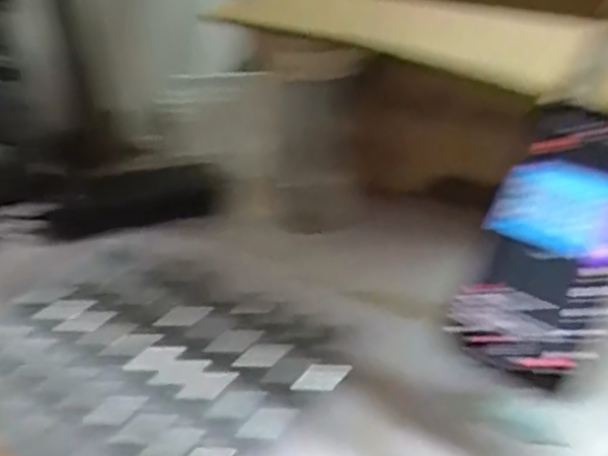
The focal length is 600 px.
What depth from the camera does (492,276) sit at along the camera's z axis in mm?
372

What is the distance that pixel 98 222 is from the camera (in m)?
0.579

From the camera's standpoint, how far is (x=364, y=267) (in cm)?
49.2

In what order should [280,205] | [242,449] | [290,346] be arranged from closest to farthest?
[242,449], [290,346], [280,205]

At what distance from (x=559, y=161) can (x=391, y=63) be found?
0.166 meters

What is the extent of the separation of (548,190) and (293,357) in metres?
0.196

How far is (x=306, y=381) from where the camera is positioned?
38.5 cm

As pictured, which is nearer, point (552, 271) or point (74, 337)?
point (552, 271)

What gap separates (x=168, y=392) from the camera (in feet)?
1.247

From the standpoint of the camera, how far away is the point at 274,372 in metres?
0.394

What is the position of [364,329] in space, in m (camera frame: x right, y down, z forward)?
(0.043, 0.072, 0.426)

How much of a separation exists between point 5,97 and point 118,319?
0.283m

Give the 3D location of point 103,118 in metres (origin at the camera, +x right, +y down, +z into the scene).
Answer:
(-0.216, -0.119, 0.649)

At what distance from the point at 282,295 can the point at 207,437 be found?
0.439 feet

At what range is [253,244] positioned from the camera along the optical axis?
20.36 inches

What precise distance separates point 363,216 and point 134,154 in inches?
10.64

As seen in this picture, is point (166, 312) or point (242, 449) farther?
point (166, 312)

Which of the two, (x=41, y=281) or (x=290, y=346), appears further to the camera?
(x=41, y=281)

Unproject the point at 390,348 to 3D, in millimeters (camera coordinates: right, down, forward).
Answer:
(59, 82, 407)

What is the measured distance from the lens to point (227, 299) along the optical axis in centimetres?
45.7

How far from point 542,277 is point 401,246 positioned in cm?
16.0

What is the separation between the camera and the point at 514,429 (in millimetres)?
355

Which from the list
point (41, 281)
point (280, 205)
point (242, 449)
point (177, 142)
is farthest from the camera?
point (177, 142)
